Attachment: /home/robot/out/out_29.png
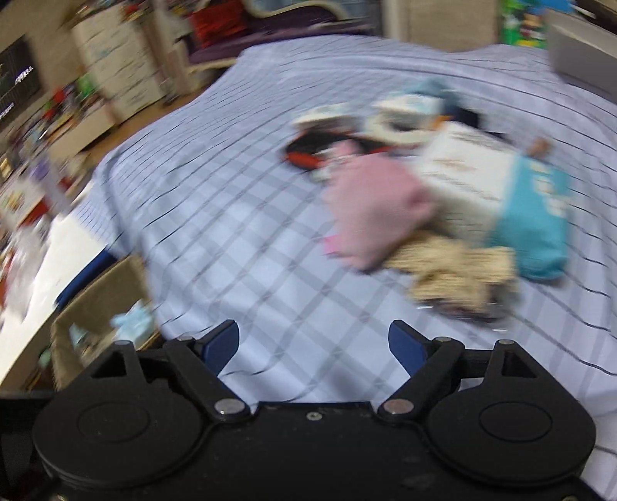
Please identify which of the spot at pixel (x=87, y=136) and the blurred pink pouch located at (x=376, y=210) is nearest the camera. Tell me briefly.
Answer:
Should be the blurred pink pouch located at (x=376, y=210).
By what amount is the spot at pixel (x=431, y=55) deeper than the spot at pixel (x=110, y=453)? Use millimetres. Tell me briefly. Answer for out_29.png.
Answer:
Estimated 424 mm.
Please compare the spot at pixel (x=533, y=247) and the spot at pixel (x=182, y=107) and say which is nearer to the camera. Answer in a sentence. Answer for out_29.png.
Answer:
The spot at pixel (x=533, y=247) is the nearer one.
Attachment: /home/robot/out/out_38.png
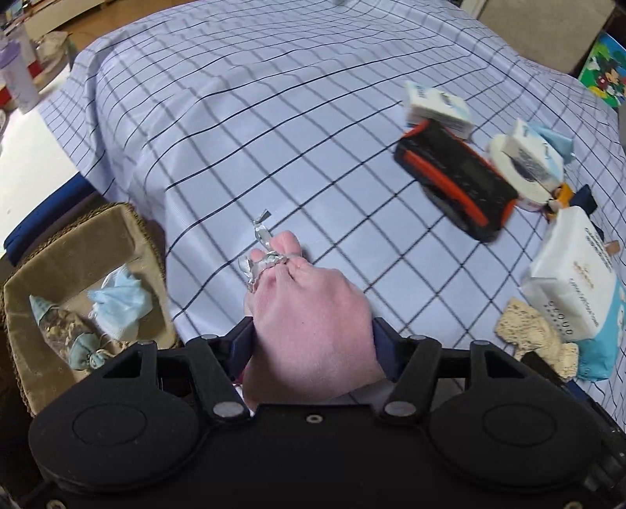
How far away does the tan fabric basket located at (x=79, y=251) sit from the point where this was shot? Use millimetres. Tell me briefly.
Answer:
Depth: 266 mm.
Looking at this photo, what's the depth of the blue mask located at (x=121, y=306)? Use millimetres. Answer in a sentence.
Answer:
That's 263 mm.
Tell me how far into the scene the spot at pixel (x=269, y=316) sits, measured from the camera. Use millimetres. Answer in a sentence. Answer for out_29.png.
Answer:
The depth is 244 mm.
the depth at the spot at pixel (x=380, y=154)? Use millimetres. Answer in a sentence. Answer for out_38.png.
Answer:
It's 251 mm away.
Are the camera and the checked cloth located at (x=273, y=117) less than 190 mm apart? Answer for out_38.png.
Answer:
no
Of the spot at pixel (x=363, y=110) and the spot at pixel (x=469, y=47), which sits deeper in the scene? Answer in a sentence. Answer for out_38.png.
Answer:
It would be the spot at pixel (x=469, y=47).
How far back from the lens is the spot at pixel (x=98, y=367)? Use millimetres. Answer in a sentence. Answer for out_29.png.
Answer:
The camera is 63 mm from the spot at pixel (x=98, y=367).
